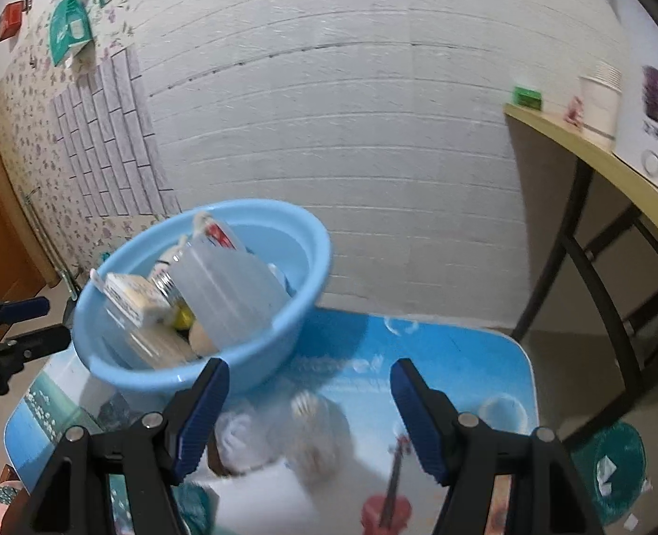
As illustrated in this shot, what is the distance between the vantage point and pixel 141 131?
668 mm

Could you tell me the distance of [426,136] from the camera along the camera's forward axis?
55.0cm

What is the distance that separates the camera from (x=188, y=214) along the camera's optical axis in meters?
0.328

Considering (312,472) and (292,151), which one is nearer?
(312,472)

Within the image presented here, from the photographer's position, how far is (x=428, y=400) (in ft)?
0.261

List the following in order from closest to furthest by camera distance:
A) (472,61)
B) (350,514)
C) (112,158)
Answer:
(350,514) → (472,61) → (112,158)

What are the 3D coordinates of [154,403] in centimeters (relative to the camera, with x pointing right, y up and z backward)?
(-16.7, -13.0, -21.9)

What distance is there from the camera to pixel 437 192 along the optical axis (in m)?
0.622

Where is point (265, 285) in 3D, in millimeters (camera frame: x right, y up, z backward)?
(-44, -12, -197)

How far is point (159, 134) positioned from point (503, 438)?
920 mm

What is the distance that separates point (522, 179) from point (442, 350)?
52.2cm

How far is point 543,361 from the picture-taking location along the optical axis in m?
0.705

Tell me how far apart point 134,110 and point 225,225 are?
0.749 m

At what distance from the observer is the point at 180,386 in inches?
5.43

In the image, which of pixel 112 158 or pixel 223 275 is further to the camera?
pixel 112 158

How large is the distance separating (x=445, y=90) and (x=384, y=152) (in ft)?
0.661

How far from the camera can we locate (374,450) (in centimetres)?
18.5

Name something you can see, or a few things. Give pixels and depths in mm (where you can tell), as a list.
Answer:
- small table (478,368): 233 mm
- translucent plastic cup (229,283): 156 mm
- light blue basin (299,298): 185 mm
- yellow shelf (596,156)
